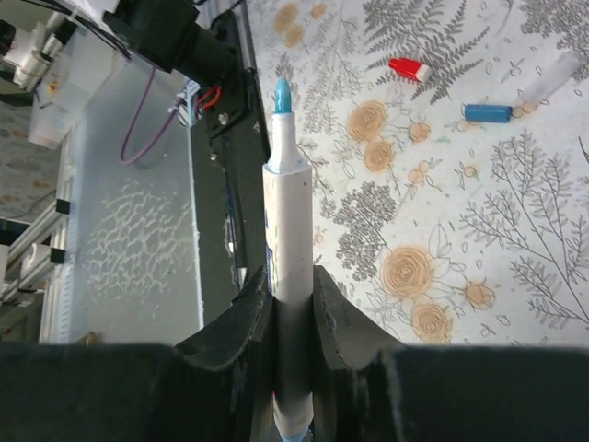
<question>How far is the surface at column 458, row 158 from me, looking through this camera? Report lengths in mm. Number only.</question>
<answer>301</answer>
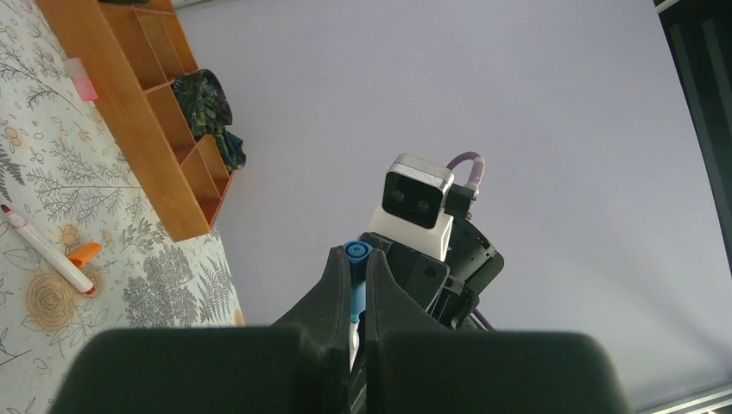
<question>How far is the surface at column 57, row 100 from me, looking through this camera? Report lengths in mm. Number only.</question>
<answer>324</answer>
